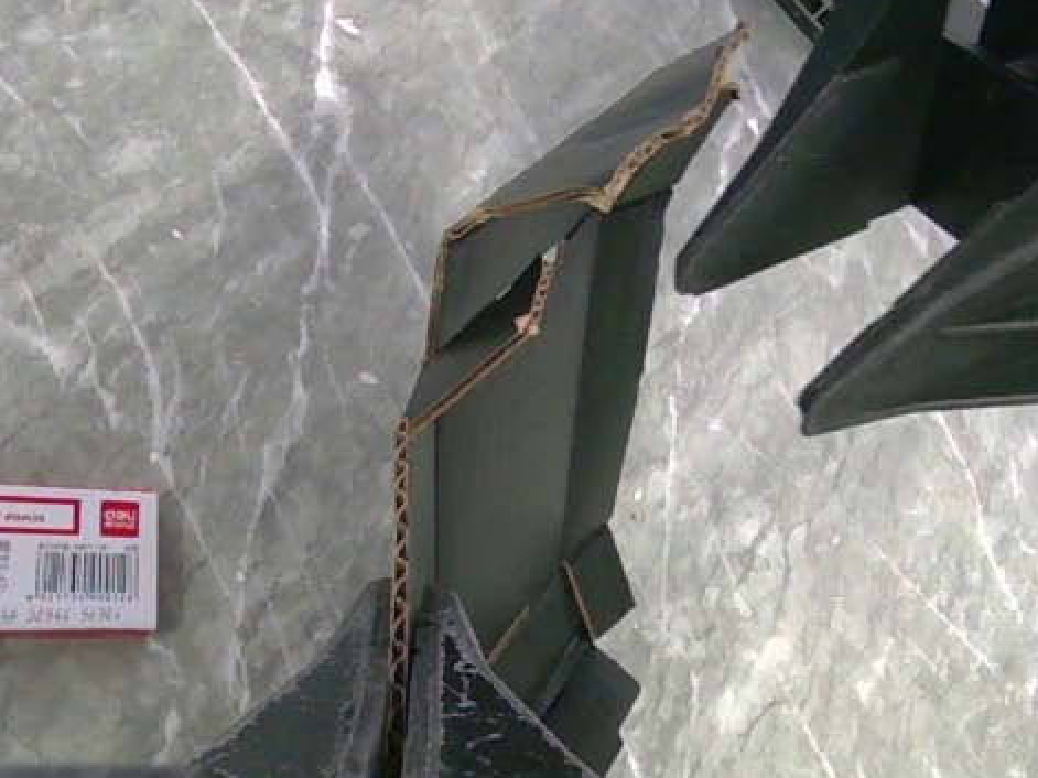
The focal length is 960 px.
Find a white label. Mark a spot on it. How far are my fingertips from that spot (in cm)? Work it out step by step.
Where the fingertips would meet: at (417, 604), depth ≈ 14.9 cm
White label: at (1, 558), depth ≈ 24.0 cm
Ahead = object depth − fingertip depth = 24.0 − 14.9 = 9.1 cm
Right of the fingertips ≈ -10.9 cm
Down from the fingertips ≈ -0.1 cm
Distance = √(ahead² + right² + down²) = √(9.1² + (-10.9)² + (-0.1)²) = 14.2 cm
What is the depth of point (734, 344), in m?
0.391
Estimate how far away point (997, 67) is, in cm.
23.5
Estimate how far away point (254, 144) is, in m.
0.321
